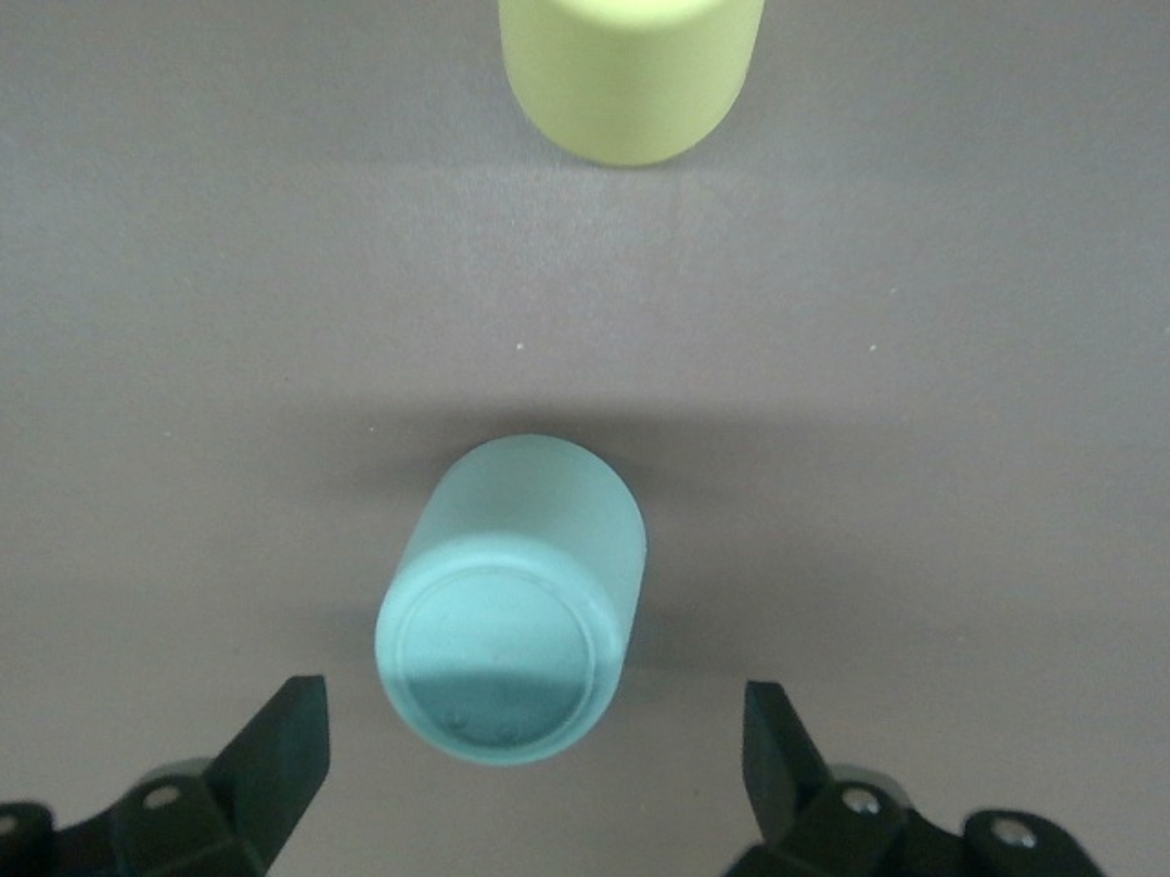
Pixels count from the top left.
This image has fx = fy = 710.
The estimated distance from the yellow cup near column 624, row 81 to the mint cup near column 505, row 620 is 127mm.
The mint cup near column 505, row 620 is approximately 54mm in width.
